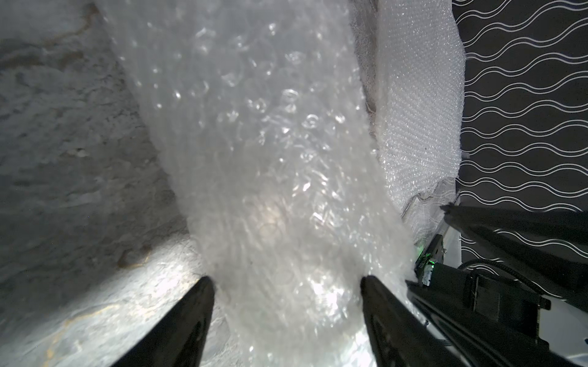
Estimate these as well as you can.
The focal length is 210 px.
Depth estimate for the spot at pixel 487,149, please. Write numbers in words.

Twenty inches.

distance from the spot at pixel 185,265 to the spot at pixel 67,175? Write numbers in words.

Three inches.

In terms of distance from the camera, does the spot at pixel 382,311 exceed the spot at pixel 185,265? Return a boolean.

False

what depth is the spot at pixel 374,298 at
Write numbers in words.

Three inches.

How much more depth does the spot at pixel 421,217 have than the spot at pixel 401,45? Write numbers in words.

Four inches.

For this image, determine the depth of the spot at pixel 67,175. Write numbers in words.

Four inches.

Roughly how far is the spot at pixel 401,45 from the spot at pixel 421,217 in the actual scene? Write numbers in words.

Ten inches.

